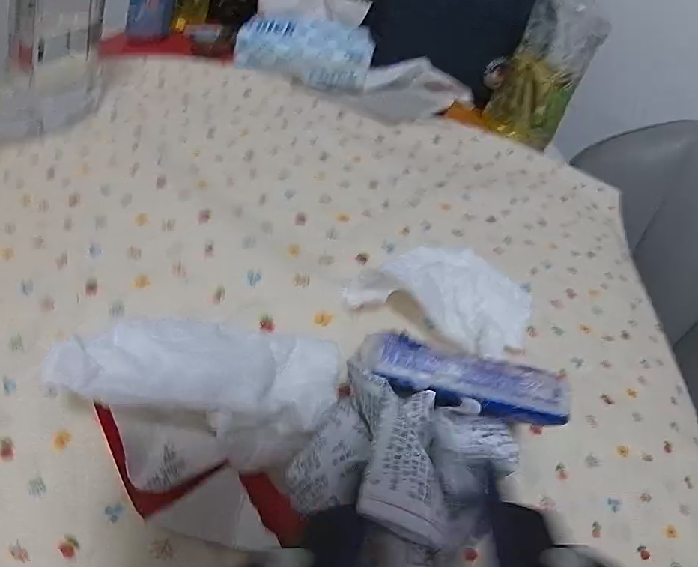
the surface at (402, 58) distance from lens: 51 cm
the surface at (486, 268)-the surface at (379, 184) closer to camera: the surface at (486, 268)
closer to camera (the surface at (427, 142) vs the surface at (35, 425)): the surface at (35, 425)
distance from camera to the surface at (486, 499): 10 cm
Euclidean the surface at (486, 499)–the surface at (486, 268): 17 cm
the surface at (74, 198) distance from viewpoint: 24 cm
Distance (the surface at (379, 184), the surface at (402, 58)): 28 cm
